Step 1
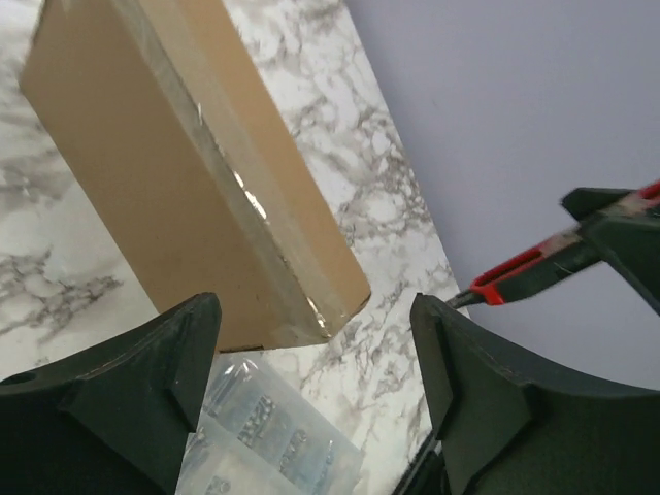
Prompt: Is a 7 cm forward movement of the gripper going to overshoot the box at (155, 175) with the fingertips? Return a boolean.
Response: False

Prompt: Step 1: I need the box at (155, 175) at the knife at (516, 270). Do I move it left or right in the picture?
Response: Right

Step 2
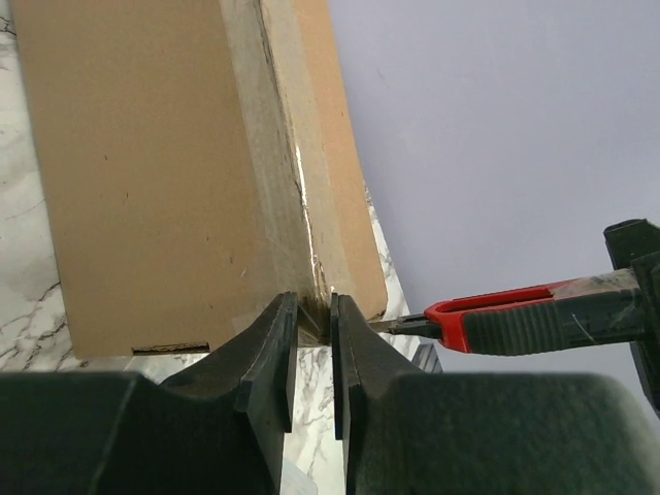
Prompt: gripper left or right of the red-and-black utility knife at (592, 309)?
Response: Left

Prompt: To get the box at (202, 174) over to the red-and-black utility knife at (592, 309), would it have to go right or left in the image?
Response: Right

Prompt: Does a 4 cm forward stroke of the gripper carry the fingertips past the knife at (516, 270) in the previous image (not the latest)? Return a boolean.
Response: False

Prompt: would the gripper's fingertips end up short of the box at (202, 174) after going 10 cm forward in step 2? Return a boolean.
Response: False

